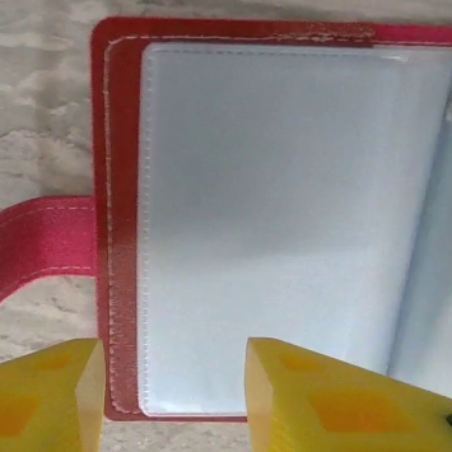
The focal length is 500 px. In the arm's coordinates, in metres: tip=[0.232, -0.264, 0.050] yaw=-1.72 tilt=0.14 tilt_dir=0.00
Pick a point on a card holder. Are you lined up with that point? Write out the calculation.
Card holder: at (116, 190)
Going straight down, the gripper lands at: (176, 289)
Offset right in the image ≈ -0.014 m
Offset up in the image ≈ 0.024 m
Image right, in the arm's axes = (cos(yaw), sin(yaw)) = (cos(-1.72), sin(-1.72)) = (-0.149, -0.989)
Image up, in the arm's axes = (-sin(yaw), cos(yaw)) = (0.989, -0.149)
Move = offset right × image right + offset up × image up = -0.014 × (-0.149, -0.989) + 0.024 × (0.989, -0.149) = (0.026, 0.010) m
Target = tip + move = (0.232, -0.264) + (0.026, 0.010) = (0.258, -0.254) m
Length of the move = √(0.026² + 0.010²) = 0.028 m
Lined up (within 0.02 m)? 0.028 ≥ 0.02, so no
